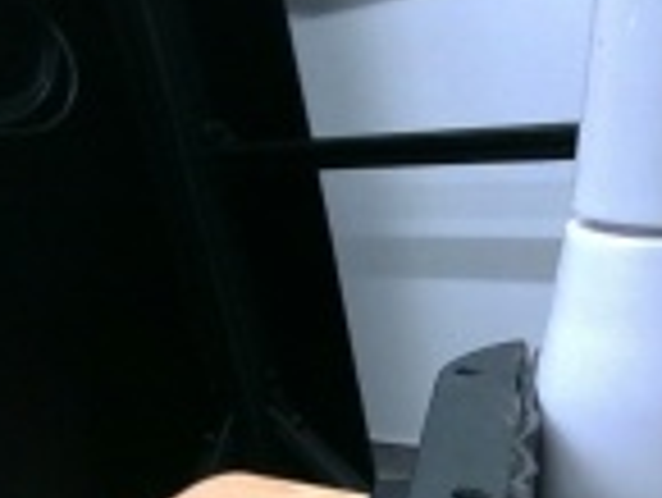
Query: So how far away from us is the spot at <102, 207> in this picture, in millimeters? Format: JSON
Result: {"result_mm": 1559}
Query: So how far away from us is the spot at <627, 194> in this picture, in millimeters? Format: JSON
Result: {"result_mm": 86}
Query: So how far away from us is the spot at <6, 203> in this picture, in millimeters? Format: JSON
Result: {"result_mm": 1460}
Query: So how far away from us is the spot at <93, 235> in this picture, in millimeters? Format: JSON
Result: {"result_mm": 1546}
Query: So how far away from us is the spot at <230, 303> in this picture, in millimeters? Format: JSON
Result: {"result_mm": 1572}
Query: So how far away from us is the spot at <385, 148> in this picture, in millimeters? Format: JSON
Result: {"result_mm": 1316}
